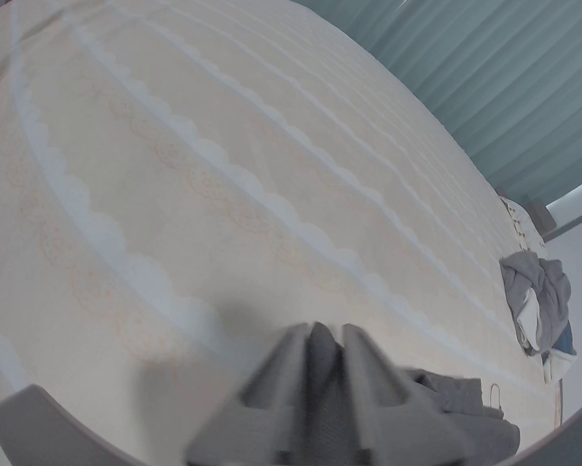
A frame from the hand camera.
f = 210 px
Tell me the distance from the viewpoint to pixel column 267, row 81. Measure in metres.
around 0.19 m
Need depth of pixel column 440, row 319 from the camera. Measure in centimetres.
around 15 cm
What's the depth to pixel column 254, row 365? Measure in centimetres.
around 9 cm
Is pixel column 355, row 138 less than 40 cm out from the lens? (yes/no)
yes
